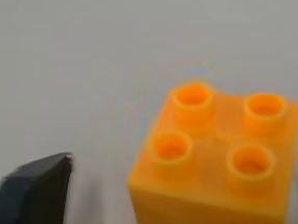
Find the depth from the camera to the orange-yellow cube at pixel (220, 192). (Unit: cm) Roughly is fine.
around 8 centimetres
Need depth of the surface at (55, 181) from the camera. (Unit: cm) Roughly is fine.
around 9 centimetres
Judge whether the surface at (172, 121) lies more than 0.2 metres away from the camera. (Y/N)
N
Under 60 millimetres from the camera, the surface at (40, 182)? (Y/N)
N
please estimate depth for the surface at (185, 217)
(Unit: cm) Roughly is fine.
around 9 centimetres
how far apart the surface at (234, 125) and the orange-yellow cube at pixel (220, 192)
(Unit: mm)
around 18 millimetres
